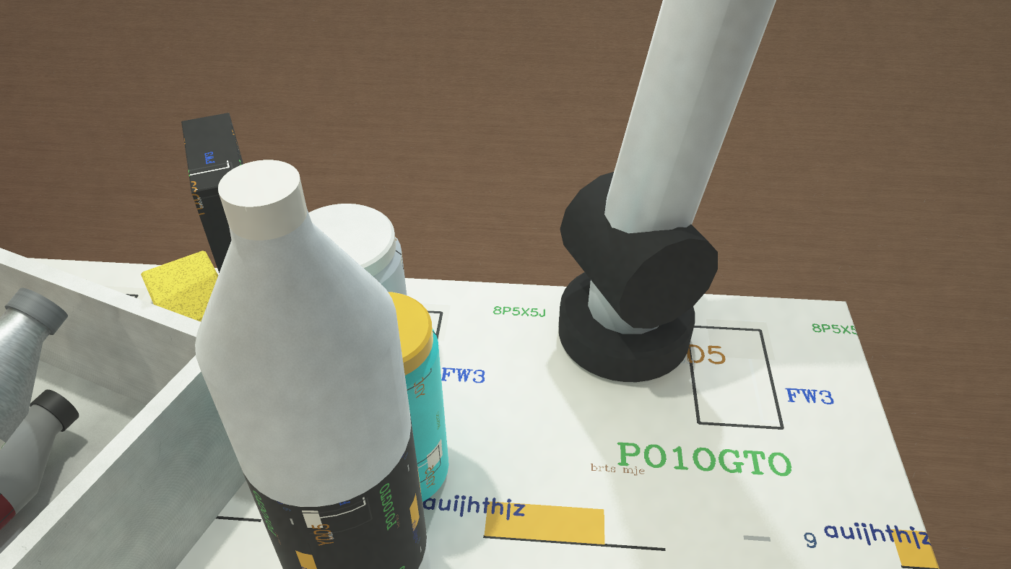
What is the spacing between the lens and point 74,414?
1.812 ft

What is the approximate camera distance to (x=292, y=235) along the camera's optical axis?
0.294m

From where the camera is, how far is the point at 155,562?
0.483 meters

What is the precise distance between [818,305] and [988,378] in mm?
961

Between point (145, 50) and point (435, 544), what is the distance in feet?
7.544

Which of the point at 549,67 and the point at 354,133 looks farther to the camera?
the point at 549,67

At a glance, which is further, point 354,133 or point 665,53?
point 354,133

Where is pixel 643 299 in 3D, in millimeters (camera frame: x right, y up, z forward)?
(100, -11, 557)

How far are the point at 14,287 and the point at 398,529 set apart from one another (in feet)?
1.177

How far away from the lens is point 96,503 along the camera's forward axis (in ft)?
1.377

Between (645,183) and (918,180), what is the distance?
5.331ft

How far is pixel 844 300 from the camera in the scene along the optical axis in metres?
1.560

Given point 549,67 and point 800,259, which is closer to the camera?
point 800,259

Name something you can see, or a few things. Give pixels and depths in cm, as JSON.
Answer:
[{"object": "bottle", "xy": [311, 384], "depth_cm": 31.1}]

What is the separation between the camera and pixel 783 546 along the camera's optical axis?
0.516 metres

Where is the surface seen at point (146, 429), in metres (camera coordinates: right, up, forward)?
(-0.205, -0.083, 0.440)

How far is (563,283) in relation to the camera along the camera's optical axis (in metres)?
1.595

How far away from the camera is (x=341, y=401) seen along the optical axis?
0.321 m
